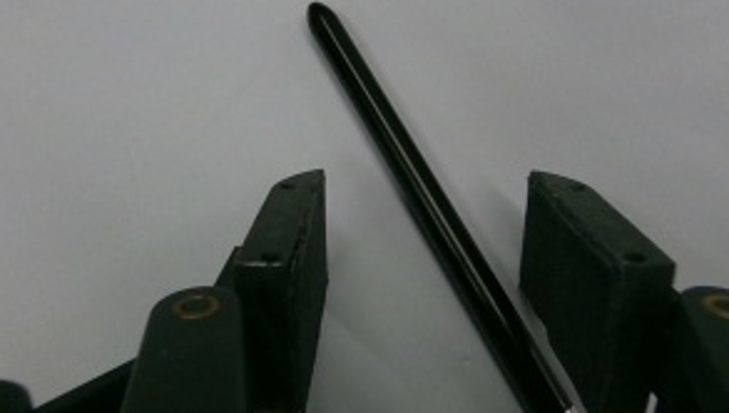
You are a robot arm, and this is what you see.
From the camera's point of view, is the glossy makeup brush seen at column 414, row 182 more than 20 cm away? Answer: No.
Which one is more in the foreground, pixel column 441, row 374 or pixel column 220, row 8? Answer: pixel column 441, row 374
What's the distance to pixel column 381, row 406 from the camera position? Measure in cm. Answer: 10.2
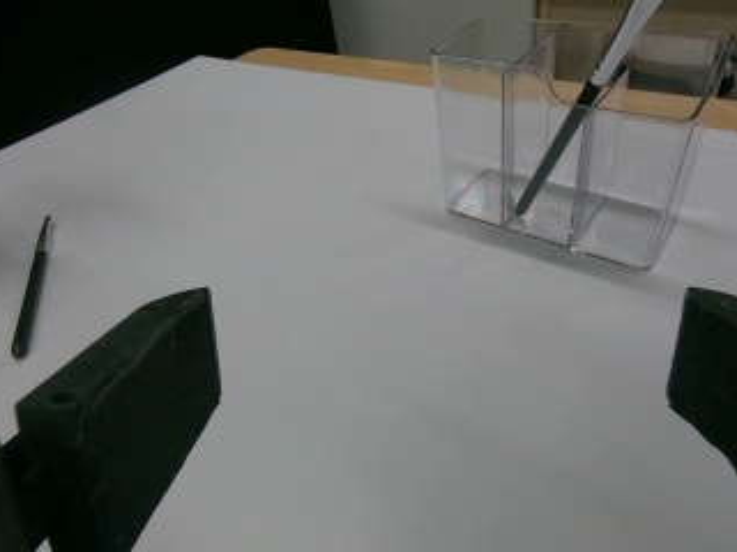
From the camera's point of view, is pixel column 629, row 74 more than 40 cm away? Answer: No.
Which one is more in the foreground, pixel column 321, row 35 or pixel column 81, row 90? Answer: pixel column 81, row 90
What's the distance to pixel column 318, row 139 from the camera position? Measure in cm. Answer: 42.7
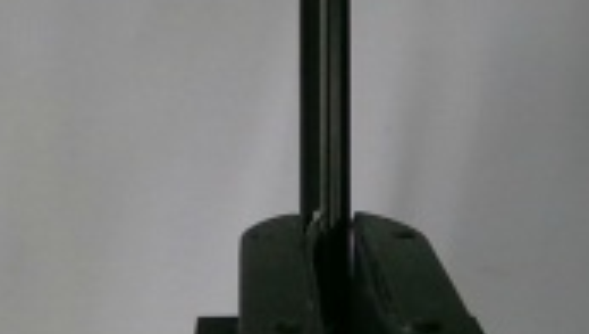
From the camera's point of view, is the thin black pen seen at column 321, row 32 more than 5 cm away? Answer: Yes.
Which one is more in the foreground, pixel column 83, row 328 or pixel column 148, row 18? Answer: pixel column 83, row 328
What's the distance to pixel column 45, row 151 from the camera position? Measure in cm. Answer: 23.1
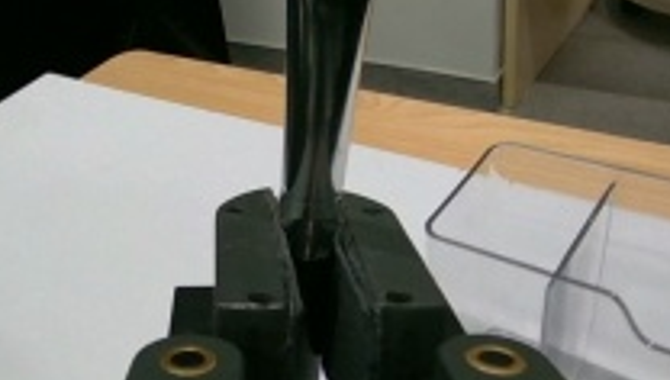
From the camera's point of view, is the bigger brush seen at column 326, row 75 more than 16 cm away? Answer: No.
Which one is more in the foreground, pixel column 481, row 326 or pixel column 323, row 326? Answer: pixel column 323, row 326
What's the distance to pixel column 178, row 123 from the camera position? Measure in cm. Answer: 52.4
